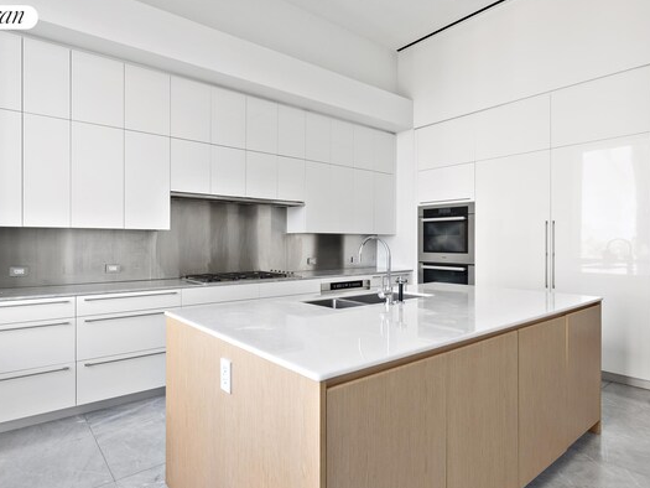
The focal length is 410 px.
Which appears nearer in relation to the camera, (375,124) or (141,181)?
(141,181)

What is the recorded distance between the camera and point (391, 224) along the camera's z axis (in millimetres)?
5220

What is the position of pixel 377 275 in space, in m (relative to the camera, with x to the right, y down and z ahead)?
(0.56, 0.34, 4.54)

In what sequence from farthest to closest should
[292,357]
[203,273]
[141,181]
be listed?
[203,273] > [141,181] > [292,357]

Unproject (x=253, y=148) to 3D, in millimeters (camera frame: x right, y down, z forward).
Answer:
(-679, -898, 3838)

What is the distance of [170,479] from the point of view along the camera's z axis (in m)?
1.81

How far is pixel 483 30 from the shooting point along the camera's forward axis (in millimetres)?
4404

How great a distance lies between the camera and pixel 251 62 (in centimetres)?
352

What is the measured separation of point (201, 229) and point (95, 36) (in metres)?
1.73

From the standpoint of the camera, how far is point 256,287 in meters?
3.52

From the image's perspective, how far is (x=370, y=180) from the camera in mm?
4950

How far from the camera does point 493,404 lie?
1.66 meters

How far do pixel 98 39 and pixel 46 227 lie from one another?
1332 mm

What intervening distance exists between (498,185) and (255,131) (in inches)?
96.7

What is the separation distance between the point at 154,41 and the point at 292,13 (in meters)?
1.80

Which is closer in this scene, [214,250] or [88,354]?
[88,354]

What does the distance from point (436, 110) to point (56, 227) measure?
399 cm

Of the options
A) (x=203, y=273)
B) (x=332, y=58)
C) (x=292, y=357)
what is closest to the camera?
(x=292, y=357)

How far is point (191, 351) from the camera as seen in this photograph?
1.61 meters

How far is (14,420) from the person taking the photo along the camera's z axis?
7.87 feet

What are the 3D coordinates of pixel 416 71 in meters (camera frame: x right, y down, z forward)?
(1.08, -2.07, 5.04)

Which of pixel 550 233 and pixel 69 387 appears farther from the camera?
pixel 550 233

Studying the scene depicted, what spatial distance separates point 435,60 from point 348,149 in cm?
145
